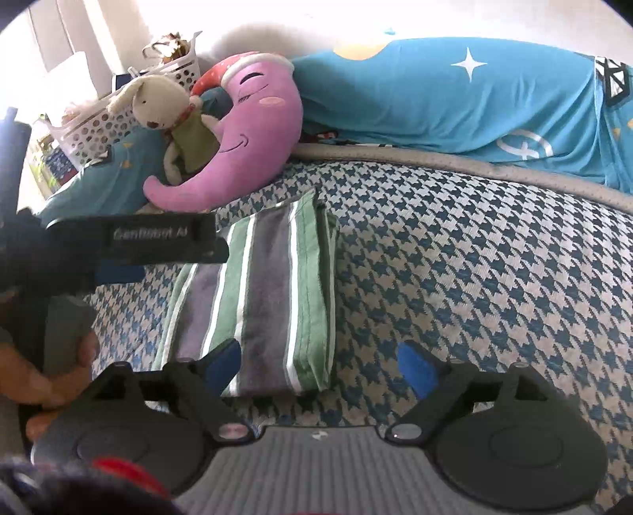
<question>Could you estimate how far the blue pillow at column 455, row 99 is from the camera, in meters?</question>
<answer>0.310 meters</answer>
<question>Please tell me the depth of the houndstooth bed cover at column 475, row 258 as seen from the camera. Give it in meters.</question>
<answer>0.236 meters</answer>
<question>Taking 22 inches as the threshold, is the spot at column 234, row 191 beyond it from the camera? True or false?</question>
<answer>False</answer>
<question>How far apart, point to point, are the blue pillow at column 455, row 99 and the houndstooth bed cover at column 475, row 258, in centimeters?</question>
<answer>23.3 centimeters</answer>
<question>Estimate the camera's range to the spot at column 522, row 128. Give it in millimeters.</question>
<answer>266 millimeters</answer>
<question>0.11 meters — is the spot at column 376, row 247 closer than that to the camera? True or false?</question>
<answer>False</answer>
